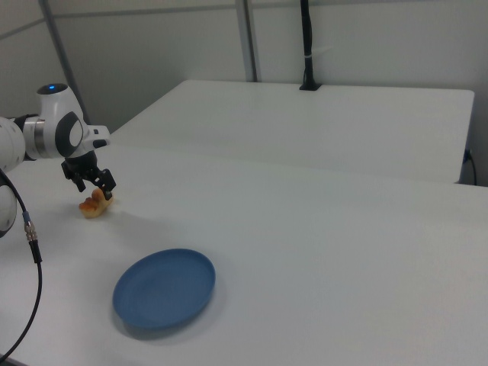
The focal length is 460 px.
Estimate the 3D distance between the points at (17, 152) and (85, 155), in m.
0.370
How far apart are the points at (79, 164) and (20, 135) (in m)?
0.362
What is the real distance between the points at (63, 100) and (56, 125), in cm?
7.4
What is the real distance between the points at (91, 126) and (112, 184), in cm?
16.3
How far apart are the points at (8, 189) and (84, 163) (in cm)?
50.2
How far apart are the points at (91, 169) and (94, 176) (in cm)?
2.3
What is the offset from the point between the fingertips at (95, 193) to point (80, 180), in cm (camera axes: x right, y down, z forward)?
-4.1, -3.7, -0.7
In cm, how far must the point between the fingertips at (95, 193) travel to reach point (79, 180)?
5.7
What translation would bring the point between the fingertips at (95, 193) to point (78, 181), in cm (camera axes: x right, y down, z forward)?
-4.4, -3.5, -1.1
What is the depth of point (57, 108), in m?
1.046
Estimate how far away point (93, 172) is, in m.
1.225
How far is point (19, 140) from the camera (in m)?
0.823
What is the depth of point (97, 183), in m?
1.247
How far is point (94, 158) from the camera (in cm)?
121.9
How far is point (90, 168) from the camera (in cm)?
121.3
